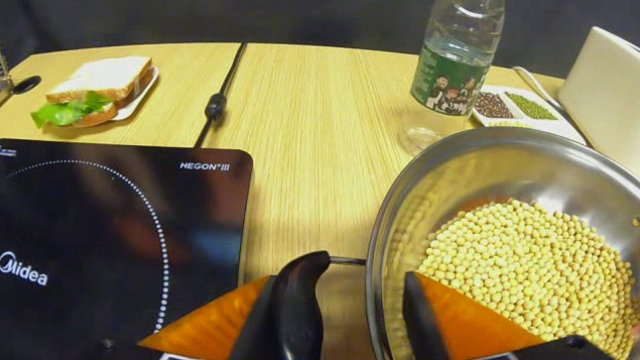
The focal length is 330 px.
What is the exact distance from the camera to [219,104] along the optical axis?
0.985 ft

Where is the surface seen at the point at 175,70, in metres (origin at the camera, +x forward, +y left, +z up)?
(0.397, 0.206, 0.168)

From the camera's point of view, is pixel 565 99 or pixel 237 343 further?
pixel 565 99

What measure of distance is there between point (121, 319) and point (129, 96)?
11.42 inches

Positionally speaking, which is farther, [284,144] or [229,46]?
[229,46]

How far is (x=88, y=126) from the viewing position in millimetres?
286

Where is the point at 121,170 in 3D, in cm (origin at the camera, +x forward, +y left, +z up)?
(19.0, 13.5, 0.3)

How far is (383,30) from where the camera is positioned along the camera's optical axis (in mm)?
483

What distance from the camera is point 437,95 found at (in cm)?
24.0

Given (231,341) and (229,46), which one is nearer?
(231,341)

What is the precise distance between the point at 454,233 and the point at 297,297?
0.386ft

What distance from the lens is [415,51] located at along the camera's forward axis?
50.8cm

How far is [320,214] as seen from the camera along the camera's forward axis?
0.234 m

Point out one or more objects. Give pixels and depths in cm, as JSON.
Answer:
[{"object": "cooktop", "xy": [86, 249], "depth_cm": 14.5}]

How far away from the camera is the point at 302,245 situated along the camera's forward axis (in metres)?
0.214

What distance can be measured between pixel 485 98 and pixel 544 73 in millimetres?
352

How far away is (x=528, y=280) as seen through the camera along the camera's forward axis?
0.542ft

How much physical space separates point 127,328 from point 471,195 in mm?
223
